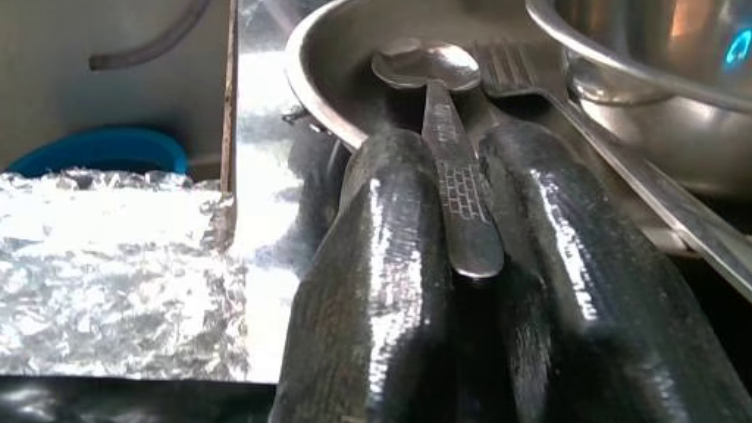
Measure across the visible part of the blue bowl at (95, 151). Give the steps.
Real span ≈ 14.7 cm
Edges: (28, 153), (182, 150)
Span in the image = √((182 − 28)² + (153 − 150)²) = 154 px
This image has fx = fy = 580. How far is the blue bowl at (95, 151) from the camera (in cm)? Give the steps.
Depth = focal length × real span / span in the image = 580 × 14.7 / 154 = 55.4 cm
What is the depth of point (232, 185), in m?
0.171
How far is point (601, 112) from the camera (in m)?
0.166
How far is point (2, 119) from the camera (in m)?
0.535
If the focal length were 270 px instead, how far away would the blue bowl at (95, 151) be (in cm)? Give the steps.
Depth = focal length × real span / span in the image = 270 × 14.7 / 154 = 25.8 cm
